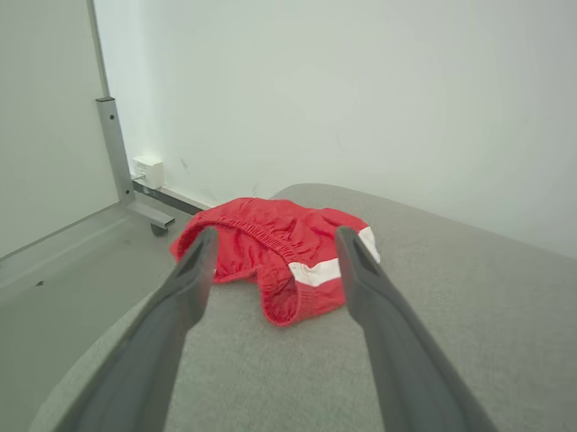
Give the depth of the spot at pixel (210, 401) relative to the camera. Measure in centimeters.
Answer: about 20.1 centimeters
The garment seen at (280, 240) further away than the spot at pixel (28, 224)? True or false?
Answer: false
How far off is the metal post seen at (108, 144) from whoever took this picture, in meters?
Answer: about 0.763 meters
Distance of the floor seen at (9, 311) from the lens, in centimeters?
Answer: about 58.7 centimeters
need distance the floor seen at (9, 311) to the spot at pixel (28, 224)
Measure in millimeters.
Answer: about 200 millimeters
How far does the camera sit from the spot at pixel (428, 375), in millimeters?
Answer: about 58 millimeters
